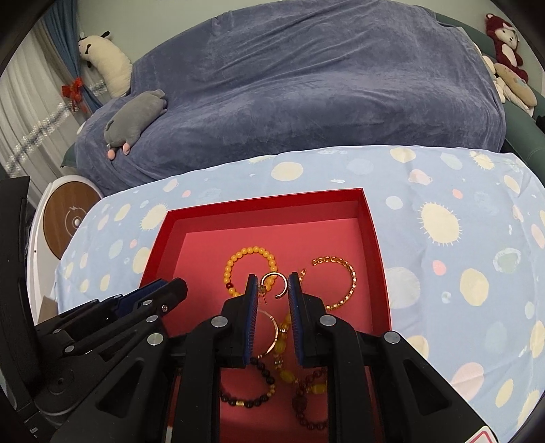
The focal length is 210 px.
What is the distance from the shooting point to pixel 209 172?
0.379 meters

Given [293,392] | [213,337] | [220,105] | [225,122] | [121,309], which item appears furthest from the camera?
[220,105]

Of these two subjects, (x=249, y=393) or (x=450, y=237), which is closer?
(x=249, y=393)

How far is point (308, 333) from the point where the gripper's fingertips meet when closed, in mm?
59

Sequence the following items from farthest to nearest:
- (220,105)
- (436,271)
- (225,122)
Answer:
(220,105), (225,122), (436,271)

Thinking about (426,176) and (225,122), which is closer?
(426,176)

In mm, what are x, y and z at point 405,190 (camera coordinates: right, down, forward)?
(180, -54, 247)

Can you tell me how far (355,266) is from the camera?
0.672 feet

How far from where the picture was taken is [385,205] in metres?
0.241

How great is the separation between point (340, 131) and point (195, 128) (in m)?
0.550

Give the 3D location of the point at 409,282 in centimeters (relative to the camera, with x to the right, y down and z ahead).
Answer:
(13.8, 5.4, 17.8)

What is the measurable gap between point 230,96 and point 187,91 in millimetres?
395

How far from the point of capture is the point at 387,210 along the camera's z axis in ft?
0.777

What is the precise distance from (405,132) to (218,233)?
741 mm

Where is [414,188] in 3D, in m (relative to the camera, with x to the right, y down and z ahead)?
(0.195, -0.056, 0.244)

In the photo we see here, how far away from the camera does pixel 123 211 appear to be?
15.53 inches

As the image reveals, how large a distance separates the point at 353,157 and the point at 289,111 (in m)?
0.451

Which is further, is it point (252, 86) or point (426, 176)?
point (252, 86)

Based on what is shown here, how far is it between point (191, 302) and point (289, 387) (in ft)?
0.472

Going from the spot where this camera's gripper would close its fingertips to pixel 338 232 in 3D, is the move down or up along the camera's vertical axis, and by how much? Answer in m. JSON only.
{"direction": "up", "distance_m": 0.033}

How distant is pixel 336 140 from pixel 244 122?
0.335m

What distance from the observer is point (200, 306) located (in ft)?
0.717

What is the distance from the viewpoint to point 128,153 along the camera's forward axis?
0.811 m

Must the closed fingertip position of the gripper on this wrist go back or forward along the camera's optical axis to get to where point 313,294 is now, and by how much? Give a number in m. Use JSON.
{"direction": "forward", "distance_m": 0.070}

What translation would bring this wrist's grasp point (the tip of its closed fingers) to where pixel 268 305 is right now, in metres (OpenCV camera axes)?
(-0.006, 0.041, 0.074)

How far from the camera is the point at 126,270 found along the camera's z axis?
28.2 centimetres

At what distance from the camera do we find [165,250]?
0.242 meters
